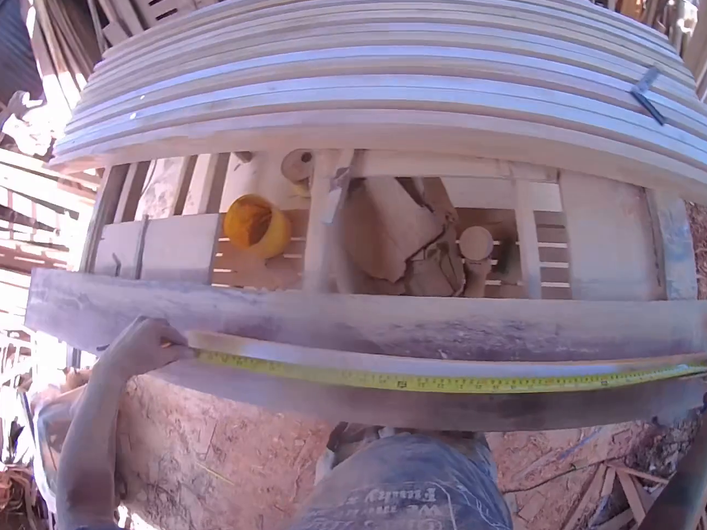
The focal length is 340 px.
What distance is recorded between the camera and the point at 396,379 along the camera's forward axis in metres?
0.411

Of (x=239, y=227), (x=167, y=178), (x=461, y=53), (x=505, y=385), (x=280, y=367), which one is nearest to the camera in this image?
(x=505, y=385)

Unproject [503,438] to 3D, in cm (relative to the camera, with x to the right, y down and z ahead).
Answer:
(61.6, 69.1, 112.4)

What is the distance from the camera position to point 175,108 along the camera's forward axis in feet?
2.222

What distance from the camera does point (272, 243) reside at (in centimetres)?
99.4

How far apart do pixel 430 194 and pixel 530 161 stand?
13.85 inches

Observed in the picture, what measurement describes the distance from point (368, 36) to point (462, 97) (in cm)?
22.3

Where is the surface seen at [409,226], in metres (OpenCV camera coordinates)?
(0.160, -0.107, 0.936)

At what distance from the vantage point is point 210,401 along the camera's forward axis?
1.444 meters

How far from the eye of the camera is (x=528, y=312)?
51.8 centimetres

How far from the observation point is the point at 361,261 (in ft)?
3.127

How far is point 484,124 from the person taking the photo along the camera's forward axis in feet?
1.930

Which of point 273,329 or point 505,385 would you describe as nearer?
point 505,385

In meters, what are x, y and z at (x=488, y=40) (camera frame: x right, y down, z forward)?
(0.267, -0.426, 0.499)

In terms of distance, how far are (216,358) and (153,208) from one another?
5.718 feet

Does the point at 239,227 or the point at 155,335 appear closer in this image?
the point at 155,335

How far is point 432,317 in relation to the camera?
1.786 feet

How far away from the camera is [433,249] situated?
92.3cm

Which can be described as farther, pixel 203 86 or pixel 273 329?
pixel 203 86

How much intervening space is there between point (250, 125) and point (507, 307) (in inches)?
23.48

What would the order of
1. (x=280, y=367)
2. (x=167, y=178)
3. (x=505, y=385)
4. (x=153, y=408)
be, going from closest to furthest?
(x=505, y=385) → (x=280, y=367) → (x=153, y=408) → (x=167, y=178)

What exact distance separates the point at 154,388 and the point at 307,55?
5.624 feet

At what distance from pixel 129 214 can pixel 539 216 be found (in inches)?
42.52
